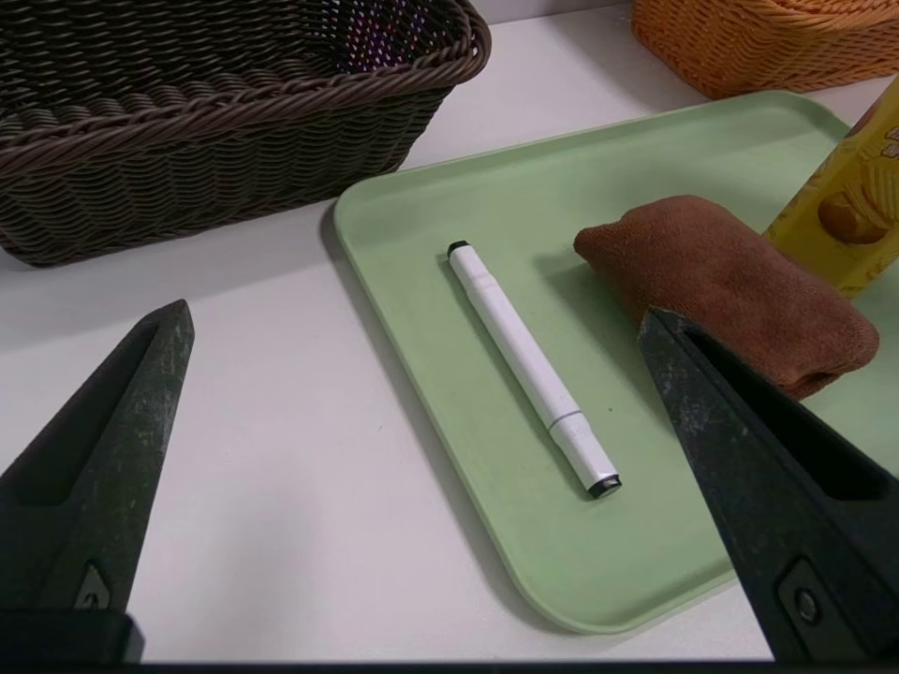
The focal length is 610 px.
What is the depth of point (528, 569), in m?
0.245
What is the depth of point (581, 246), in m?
0.320
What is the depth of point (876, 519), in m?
0.071
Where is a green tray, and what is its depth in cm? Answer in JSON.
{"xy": [611, 558], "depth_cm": 25.0}
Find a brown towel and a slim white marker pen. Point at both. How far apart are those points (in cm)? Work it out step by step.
Brown towel: pixel (682, 260), depth ~ 28.4 cm
Slim white marker pen: pixel (561, 415), depth ~ 27.3 cm
Offset across the image ~ 9.4 cm
Depth offset = 28.4 - 27.3 = 1.1 cm
Straight-line distance = sqrt(offset across the image**2 + depth offset**2) = sqrt(9.4**2 + 1.1**2) = 9.5 cm
